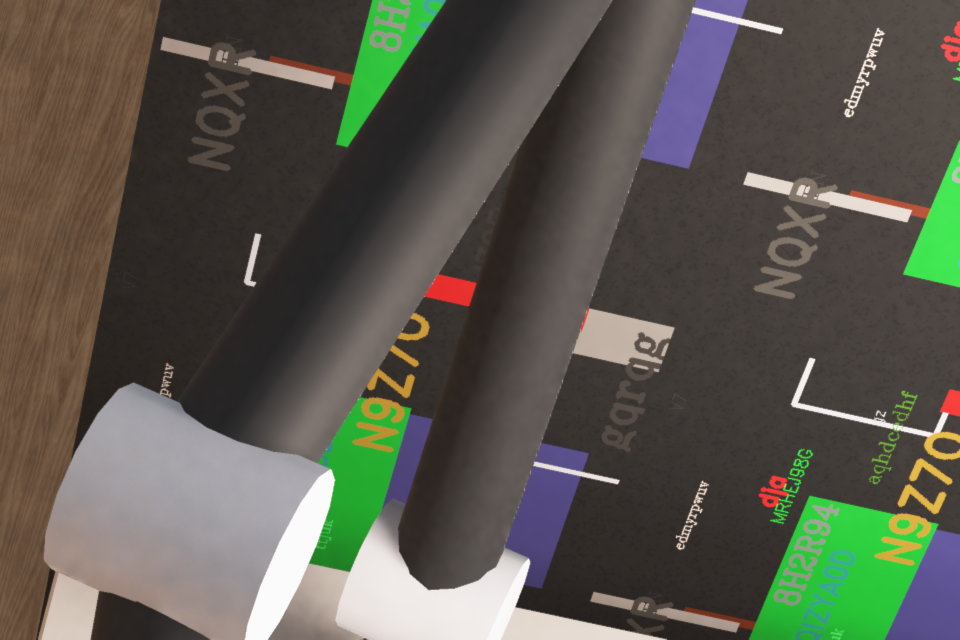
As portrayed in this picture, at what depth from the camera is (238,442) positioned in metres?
0.933

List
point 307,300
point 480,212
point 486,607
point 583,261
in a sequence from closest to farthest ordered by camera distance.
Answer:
point 307,300 < point 583,261 < point 486,607 < point 480,212

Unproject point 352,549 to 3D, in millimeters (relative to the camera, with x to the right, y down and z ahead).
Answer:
(-79, 143, 1687)

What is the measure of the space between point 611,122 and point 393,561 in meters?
0.279

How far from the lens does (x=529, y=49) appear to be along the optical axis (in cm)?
101.6

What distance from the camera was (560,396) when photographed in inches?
63.16

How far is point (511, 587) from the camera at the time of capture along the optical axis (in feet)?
4.477

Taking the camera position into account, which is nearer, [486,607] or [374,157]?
[374,157]

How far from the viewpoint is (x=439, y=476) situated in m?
1.329

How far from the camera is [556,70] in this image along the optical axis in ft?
3.375

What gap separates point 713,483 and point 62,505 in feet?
2.536

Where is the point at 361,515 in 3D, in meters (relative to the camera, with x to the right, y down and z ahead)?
(-0.073, 0.120, 1.669)

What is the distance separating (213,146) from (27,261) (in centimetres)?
163.8

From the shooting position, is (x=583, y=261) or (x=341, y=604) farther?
(x=341, y=604)

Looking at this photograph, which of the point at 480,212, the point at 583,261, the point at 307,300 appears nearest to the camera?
the point at 307,300

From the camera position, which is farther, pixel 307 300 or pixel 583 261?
pixel 583 261

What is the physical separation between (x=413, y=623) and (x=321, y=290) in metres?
0.435

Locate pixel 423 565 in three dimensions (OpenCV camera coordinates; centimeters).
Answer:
(-2.8, 12.3, 135.6)

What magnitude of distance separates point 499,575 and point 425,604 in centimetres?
4.0

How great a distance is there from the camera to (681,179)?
4.941 feet

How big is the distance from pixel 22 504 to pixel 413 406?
1264 millimetres

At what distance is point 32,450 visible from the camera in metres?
2.861

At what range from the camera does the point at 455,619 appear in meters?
1.357
